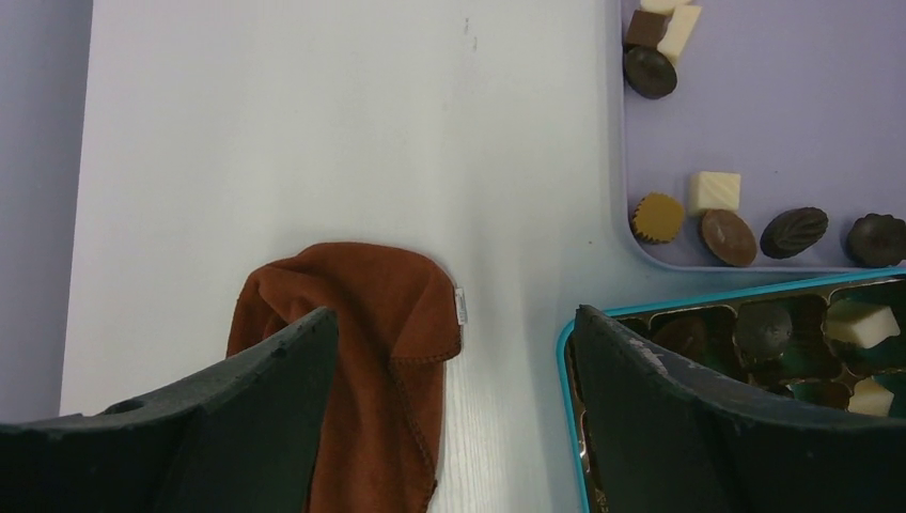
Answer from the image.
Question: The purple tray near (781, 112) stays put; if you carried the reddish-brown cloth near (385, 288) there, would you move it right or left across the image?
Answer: Right

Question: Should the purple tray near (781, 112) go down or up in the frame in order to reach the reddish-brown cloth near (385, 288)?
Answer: Down

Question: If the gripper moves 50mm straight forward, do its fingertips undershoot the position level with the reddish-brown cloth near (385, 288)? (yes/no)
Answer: Yes

